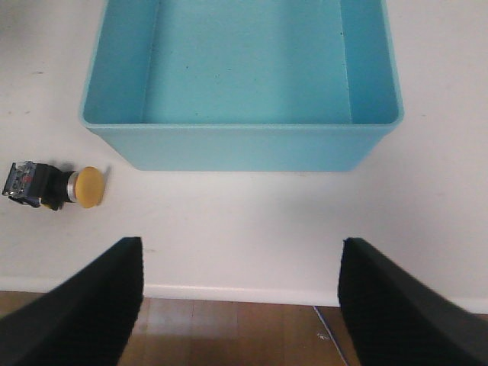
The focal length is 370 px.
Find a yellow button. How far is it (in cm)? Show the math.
Location: (90, 182)
Edges: (89, 167), (89, 207)
Size in pixels = 207 − 167 = 40 px
True size ≈ 3.8 cm
Distance from the camera = focal length × true size / size in pixels = 370 × 3.8 / 40 = 35.1 cm
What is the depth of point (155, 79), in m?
0.425
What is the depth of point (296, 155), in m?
0.331
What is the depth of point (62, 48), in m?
0.445
